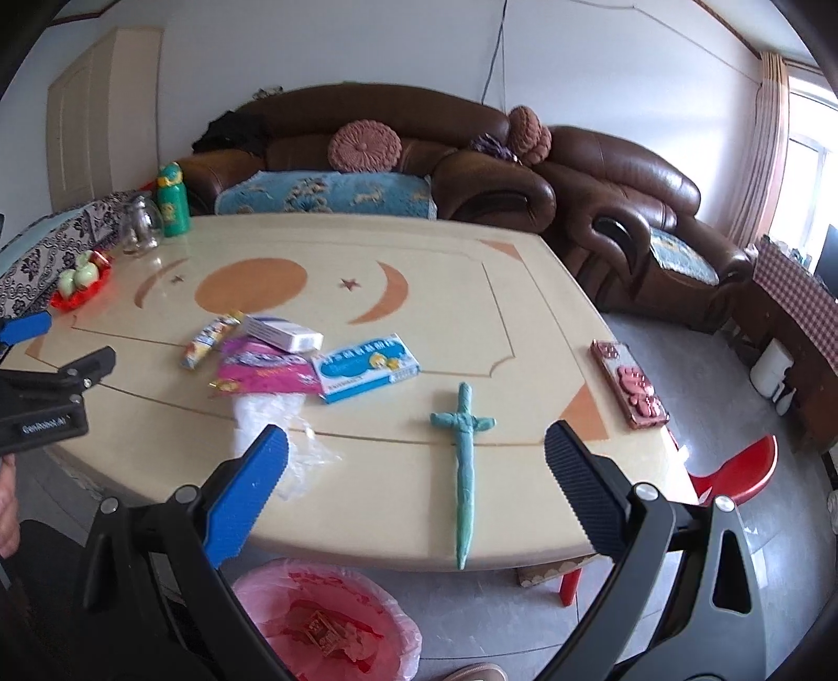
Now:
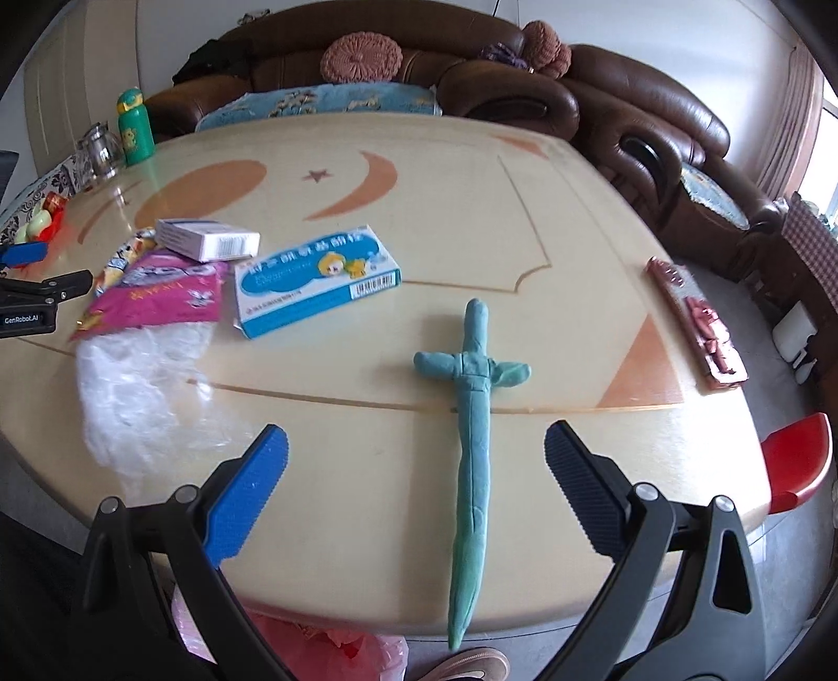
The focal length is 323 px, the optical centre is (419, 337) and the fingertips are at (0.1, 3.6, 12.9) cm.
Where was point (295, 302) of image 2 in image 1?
[359, 384]
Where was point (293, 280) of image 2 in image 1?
[354, 370]
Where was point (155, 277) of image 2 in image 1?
[266, 361]
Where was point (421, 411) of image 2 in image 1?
[434, 445]
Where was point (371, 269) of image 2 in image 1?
[402, 365]
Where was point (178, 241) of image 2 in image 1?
[267, 334]
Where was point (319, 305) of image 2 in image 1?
[372, 386]
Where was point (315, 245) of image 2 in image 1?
[364, 347]
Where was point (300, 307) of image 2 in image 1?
[362, 387]
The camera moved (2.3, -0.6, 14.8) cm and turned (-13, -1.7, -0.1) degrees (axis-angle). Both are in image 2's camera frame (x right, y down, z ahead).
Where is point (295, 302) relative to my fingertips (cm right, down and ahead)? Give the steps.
Same point in image 1: (359, 384)
Lens distortion: small
With the camera's turn undone = (359, 384) rotated by (13, 1.7, 0.1) degrees = (369, 310)
Shift in x = 369 - 295 = 74 px
Pixels from centre = 369 - 419 = -50 px
Depth = (focal length * move right - pixels from centre * move ahead) / shift = (323 * 2.3 - (-50) * 14.8) / 74 = (742.9 - (-740)) / 74 = 1482.9 / 74 = 20.0 cm
Right of the camera: about -8.1 cm
Down from the camera: about -2.3 cm
Offset = (right, down, depth) - fingertips = (-8.1, -2.3, 20.0) - (0.1, 3.6, 12.9) = (-8.2, -5.9, 7.1) cm
Would closing now pinch that exact spot? no
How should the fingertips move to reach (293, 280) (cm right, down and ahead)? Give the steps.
Same point in image 1: (354, 370)
Lens distortion: too large to triangulate
Depth: about 20.0 cm
Right of the camera: about -8.4 cm
Down from the camera: about -3.8 cm
Offset = (right, down, depth) - fingertips = (-8.4, -3.8, 20.0) - (0.1, 3.6, 12.9) = (-8.5, -7.4, 7.1) cm
Would closing now pinch that exact spot? no
